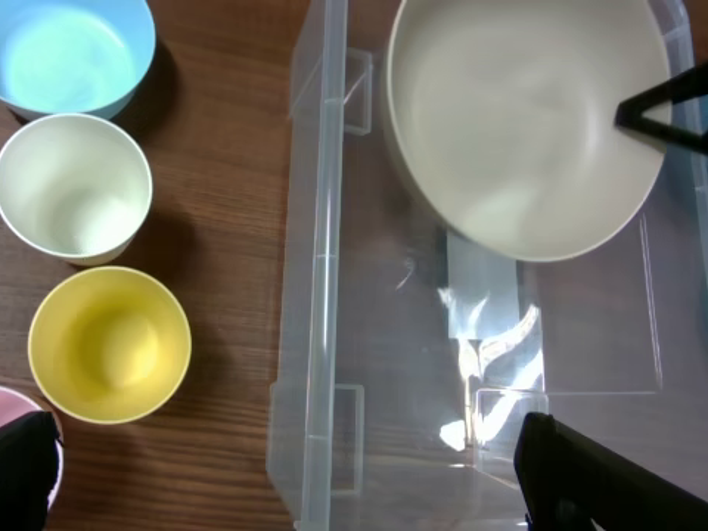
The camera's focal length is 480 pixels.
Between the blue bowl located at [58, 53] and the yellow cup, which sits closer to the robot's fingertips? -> yellow cup
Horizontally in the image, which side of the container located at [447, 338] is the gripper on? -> left
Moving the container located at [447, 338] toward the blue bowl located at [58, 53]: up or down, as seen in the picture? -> up
